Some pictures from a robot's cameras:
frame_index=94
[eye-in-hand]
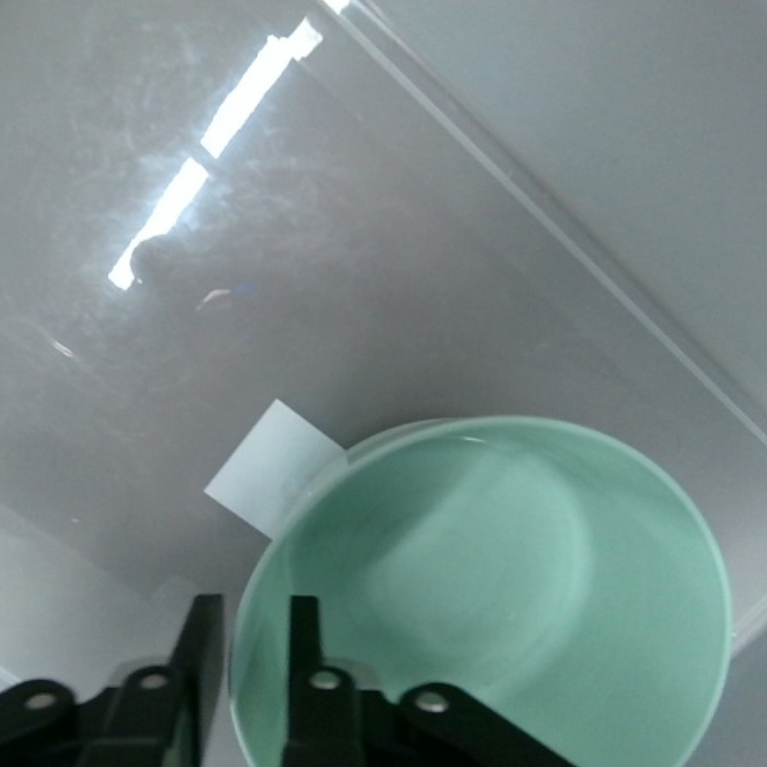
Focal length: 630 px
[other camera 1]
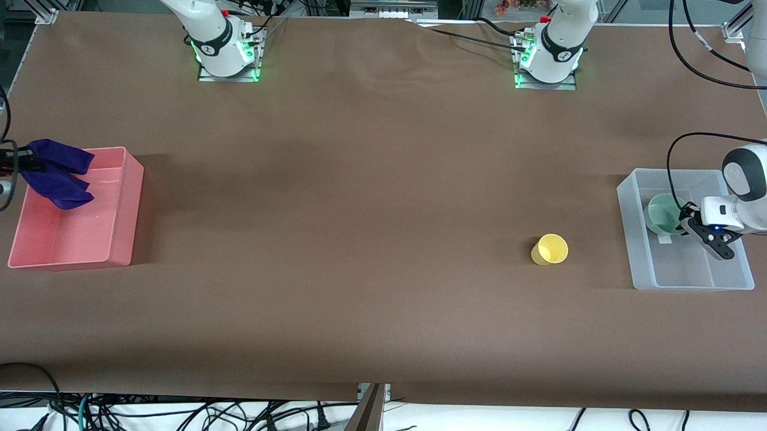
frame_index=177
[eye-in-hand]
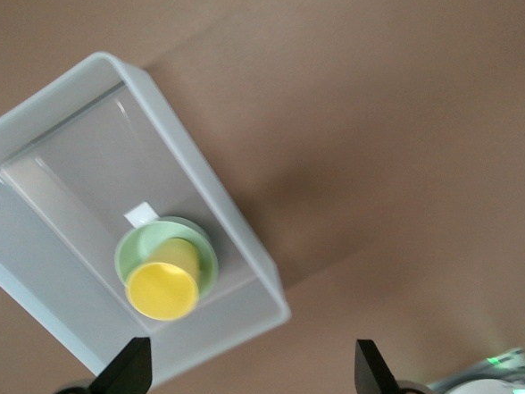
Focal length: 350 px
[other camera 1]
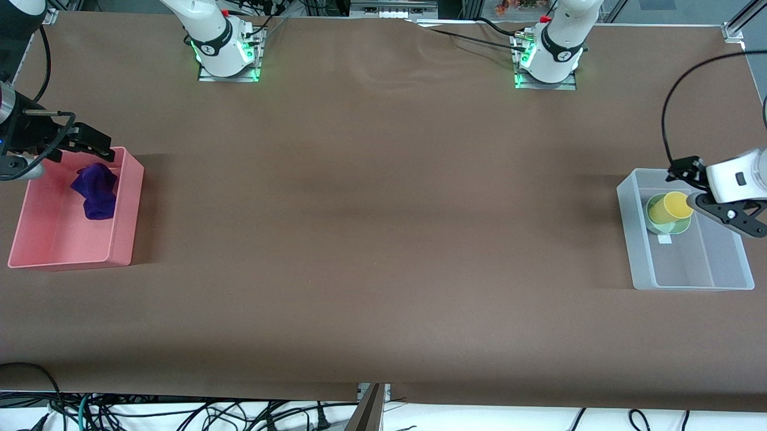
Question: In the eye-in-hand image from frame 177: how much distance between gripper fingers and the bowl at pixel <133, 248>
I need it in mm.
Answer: 334 mm

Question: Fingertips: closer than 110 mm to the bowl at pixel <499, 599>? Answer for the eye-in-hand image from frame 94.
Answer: Yes

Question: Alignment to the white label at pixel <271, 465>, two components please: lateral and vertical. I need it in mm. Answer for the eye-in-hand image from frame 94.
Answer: Right by 3 mm, up by 40 mm

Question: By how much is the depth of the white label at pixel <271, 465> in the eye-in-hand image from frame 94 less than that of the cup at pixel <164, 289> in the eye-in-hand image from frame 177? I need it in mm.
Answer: 203 mm

